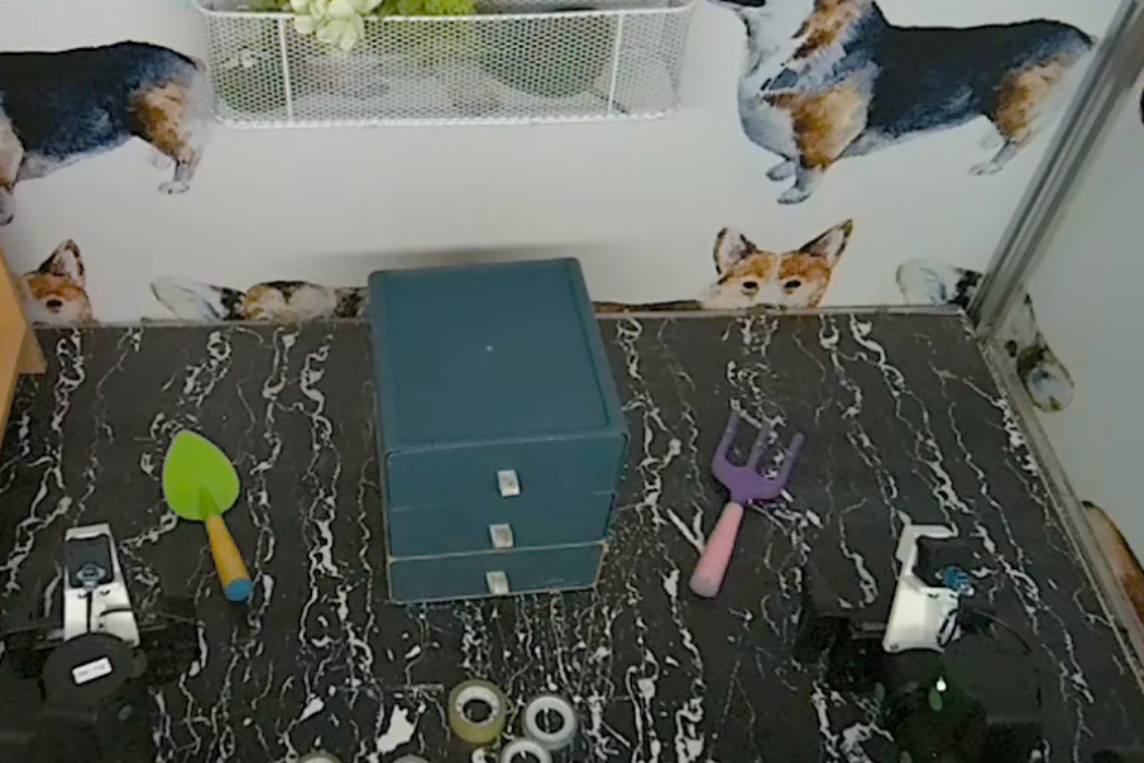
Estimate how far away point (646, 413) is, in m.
1.158
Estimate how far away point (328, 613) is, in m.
1.007
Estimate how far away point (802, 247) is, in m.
1.223
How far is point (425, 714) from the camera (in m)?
0.949
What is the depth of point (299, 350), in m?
1.223
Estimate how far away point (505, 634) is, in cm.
99.4
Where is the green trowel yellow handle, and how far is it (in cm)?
(198, 481), 110.0 cm
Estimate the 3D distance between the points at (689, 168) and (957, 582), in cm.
53.2
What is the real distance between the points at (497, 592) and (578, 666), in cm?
9.4
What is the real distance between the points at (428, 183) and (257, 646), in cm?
49.3
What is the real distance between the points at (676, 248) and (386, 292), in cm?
41.4
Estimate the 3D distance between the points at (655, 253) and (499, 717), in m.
0.552
